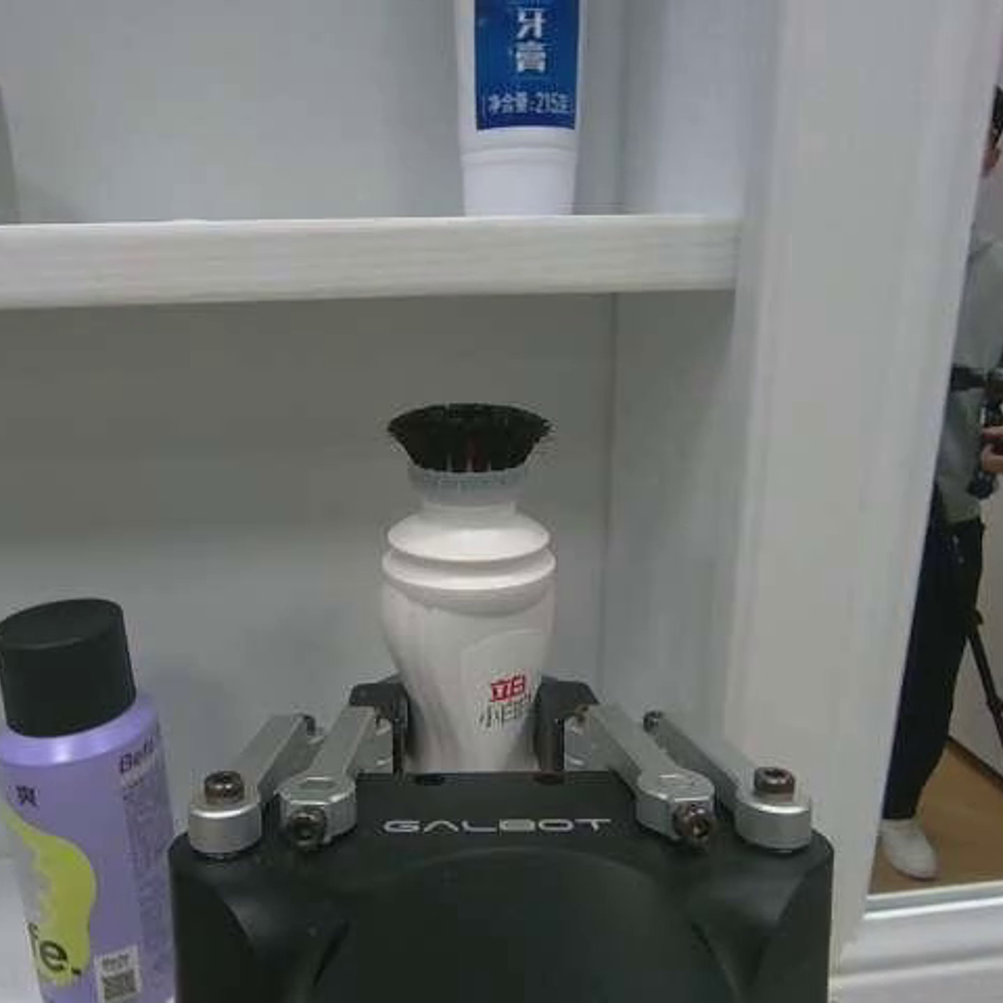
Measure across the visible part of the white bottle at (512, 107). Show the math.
Physical size ≈ 3.2 cm
Edge pixels: (460, 107), (579, 107)
Apparent size = 579 - 460 = 119 px
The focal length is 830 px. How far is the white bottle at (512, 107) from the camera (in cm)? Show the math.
Distance = focal length × physical size / apparent size = 830 × 3.2 / 119 = 22.3 cm
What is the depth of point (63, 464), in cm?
27.2
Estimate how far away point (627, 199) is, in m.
0.250
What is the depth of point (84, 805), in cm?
21.4
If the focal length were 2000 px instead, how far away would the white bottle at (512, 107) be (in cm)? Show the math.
Distance = focal length × physical size / apparent size = 2000 × 3.2 / 119 = 53.8 cm
